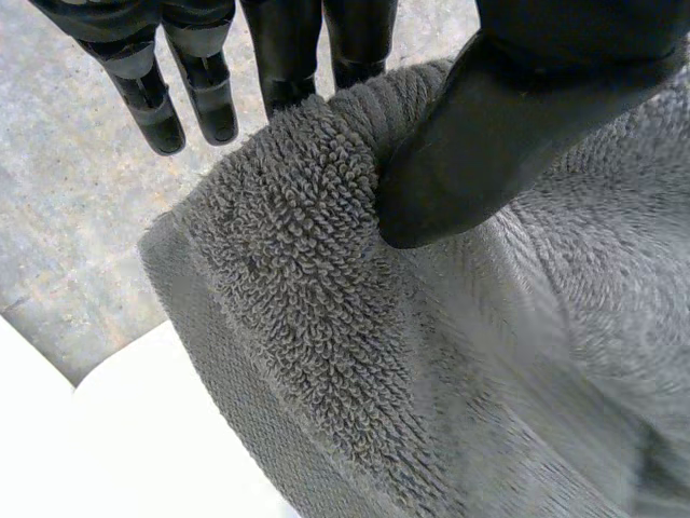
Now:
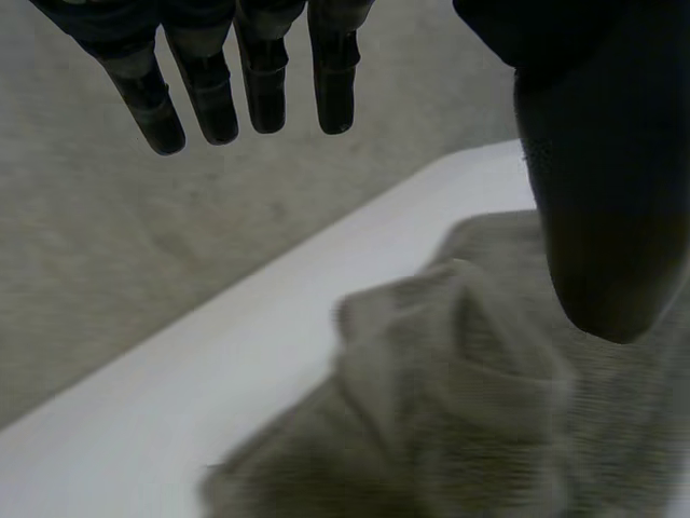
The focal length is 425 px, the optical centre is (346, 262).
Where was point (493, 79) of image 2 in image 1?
out of view
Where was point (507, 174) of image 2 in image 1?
out of view
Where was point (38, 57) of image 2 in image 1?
out of view
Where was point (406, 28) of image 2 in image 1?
out of view
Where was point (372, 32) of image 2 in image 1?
out of view
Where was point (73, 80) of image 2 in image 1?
out of view
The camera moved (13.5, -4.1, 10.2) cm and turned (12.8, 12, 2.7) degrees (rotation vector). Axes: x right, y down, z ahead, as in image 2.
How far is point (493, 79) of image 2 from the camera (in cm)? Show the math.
In image 1: out of view, so can't triangulate
Estimated depth: about 103.6 cm
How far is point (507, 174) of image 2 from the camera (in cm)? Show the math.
In image 1: out of view, so can't triangulate
Estimated depth: about 70.3 cm
